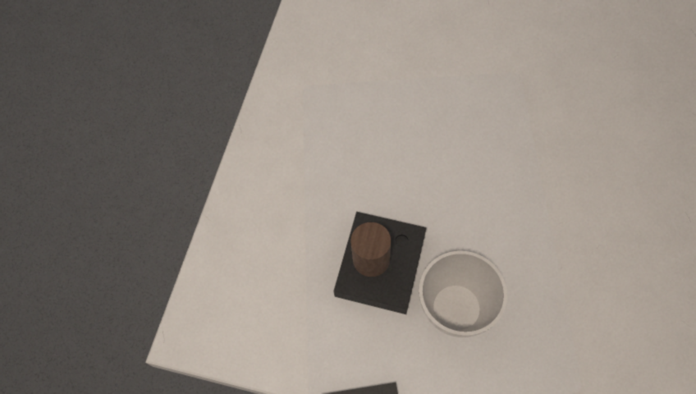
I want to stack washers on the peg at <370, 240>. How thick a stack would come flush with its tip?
5 cm
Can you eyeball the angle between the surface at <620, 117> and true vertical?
90°
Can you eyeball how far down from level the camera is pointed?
65°
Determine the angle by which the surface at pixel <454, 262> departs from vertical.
11°
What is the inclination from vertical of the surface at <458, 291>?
90°
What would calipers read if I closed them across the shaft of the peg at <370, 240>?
4 cm
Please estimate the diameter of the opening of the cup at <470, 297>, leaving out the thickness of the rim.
8 cm
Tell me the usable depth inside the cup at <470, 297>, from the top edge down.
6 cm
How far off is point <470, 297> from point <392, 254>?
10 cm
